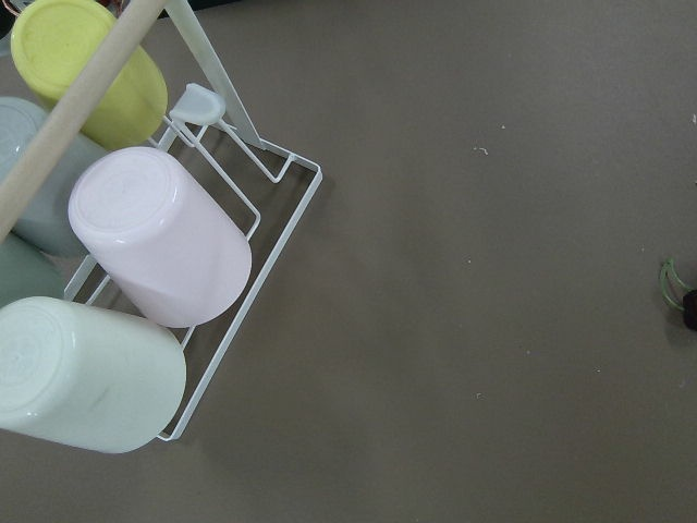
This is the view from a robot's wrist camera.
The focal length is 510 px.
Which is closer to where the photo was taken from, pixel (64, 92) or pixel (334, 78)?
Of pixel (64, 92) and pixel (334, 78), nearest the camera position is pixel (64, 92).

